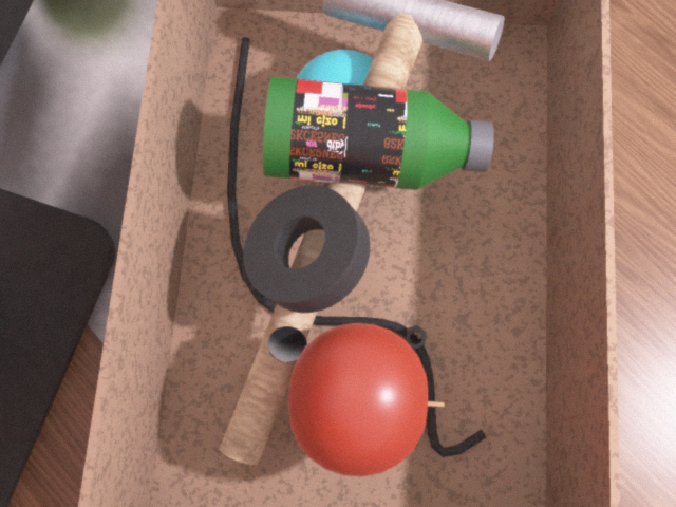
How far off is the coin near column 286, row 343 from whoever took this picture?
16.1 inches.
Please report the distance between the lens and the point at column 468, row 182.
20.0 inches.
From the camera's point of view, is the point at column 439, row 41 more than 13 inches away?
Yes.
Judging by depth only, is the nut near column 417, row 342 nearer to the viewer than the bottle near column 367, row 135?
No.
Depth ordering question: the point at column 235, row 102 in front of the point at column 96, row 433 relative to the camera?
No.
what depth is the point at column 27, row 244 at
19.4 inches.
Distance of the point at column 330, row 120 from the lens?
15.6 inches.
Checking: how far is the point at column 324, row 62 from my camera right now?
18.0 inches.
